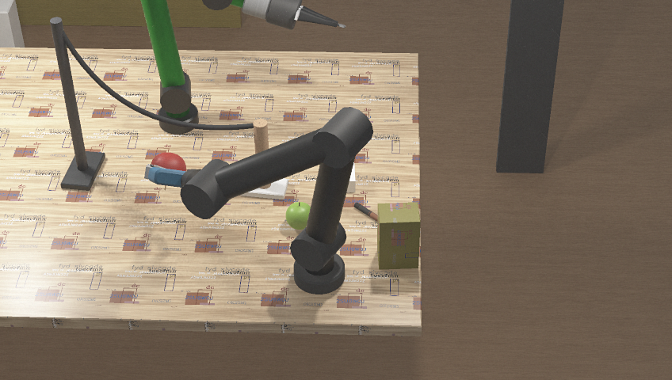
Grasp planning: width of the box at 398,235?
=> 0.3 feet
Give the depth of the box at 398,235 relative to the camera.
=> 8.3 feet
